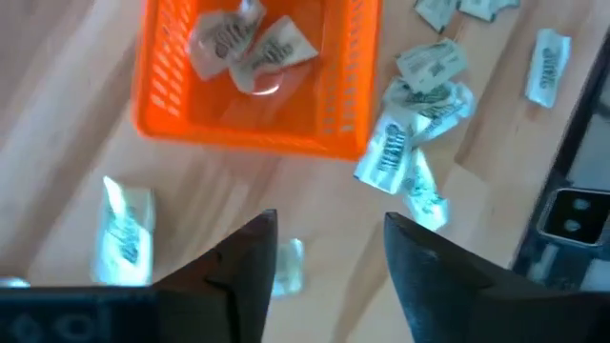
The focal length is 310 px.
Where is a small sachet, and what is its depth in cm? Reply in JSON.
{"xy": [285, 266], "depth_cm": 20.8}
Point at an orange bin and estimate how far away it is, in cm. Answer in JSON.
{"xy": [251, 99], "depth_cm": 20.1}
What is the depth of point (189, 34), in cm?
18.0
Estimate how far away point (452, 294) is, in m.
0.07
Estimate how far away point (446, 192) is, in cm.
24.4
